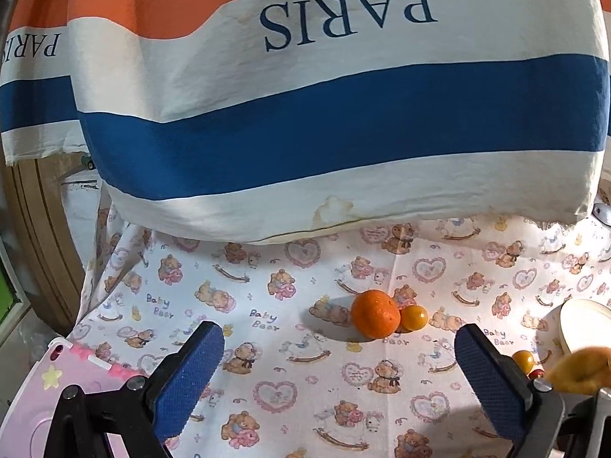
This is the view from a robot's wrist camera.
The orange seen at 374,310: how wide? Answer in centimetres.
Probably around 4.5 cm.
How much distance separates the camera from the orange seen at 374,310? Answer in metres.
I'd estimate 0.250 m.
